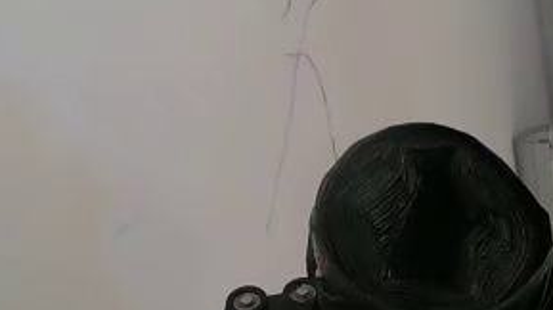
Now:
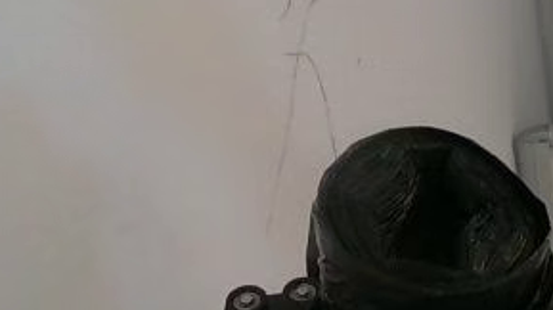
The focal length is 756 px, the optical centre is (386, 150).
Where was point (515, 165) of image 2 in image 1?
[516, 166]
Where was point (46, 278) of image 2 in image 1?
[49, 276]
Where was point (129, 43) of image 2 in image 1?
[131, 43]
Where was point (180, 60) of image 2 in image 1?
[182, 60]
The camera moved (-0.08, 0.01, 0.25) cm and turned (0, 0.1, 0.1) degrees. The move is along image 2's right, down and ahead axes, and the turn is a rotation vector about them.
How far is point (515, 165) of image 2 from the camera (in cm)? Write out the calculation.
Match in image 1: (516, 166)
Lens distortion: small
With the camera's turn undone = (516, 166) rotated by (0, -0.1, -0.1) degrees = (515, 166)
Shift in y = 166 - 165 = 1 px, too small to triangulate
Depth by eye ~ 87.2 cm
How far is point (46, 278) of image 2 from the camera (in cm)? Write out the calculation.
Match in image 1: (49, 276)
Lens distortion: small
With the camera's turn undone = (49, 276) rotated by (0, -0.1, -0.1) degrees = (48, 277)
Shift in x = 48 - 46 = 2 px, too small to triangulate
Depth by eye ~ 20.8 cm
